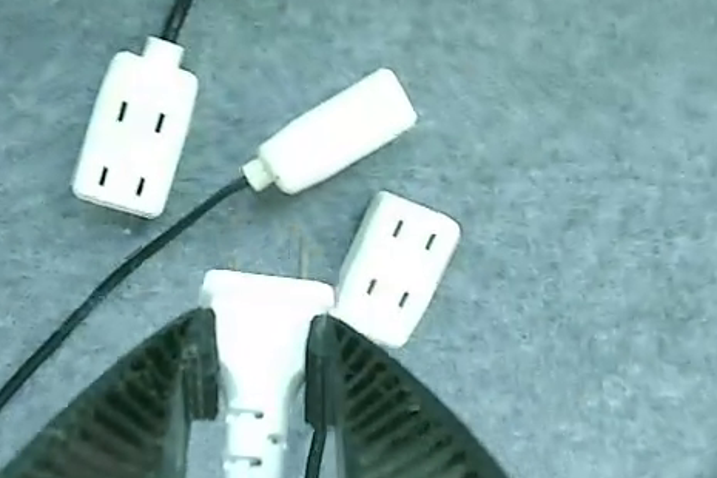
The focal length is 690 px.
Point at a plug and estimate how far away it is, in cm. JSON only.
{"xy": [259, 309], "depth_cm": 13.3}
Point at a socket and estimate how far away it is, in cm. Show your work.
Location: (398, 264)
Opposite edges: (351, 248), (435, 290)
Apparent size = sqrt((435 - 351)^2 + (290 - 248)^2) = 94 px
Actual size: about 3.2 cm
Depth = focal length * actual size / apparent size = 690 * 3.2 / 94 = 23.5 cm
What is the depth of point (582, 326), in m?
0.263
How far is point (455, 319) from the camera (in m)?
0.259
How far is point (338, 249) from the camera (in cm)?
25.2
